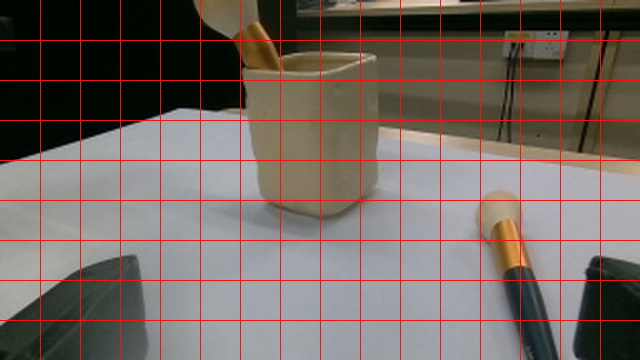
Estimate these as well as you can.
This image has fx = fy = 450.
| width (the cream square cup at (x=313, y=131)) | 9.7 cm. |
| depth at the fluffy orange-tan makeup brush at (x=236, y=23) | 30.0 cm. |
